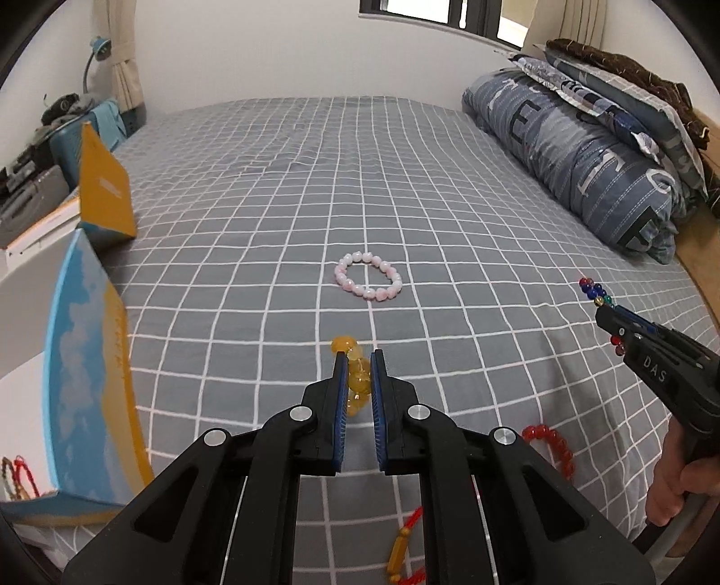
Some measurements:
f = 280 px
Is the separation between pixel [278, 225] and the camera under 700 millimeters?
Answer:
Yes
Given the bed at pixel [288, 189] and pixel [357, 126], return the one closer to the camera.
Answer:
The bed at pixel [288, 189] is closer.
Estimate the distance from the camera to pixel [542, 313]. Give it in mm.
Answer:
About 280 millimeters from the camera.
Is pixel [281, 208] set back farther from the camera than pixel [308, 472]?
Answer:
Yes
i need the depth for pixel [552, 308]
Give it in mm.
Answer:
Roughly 288 millimeters from the viewpoint.
How far off is pixel [542, 313] from the bed at pixel [288, 189] (mm)?
Answer:
About 436 millimeters.
i need the depth for pixel [330, 306]
Give it in mm.
Answer:
Approximately 265 millimeters.
